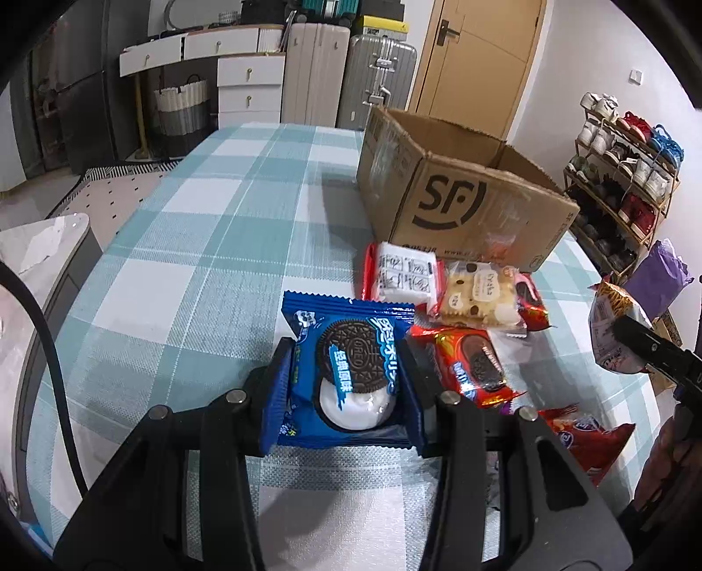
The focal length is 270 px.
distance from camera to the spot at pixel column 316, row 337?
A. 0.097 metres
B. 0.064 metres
A. 0.097 metres
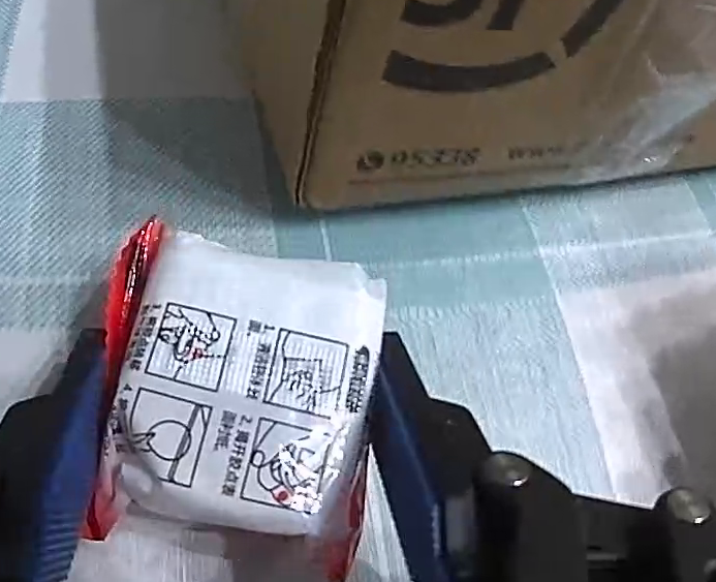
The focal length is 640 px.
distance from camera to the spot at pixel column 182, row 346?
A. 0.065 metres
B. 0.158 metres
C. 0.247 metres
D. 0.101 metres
D. 0.101 metres
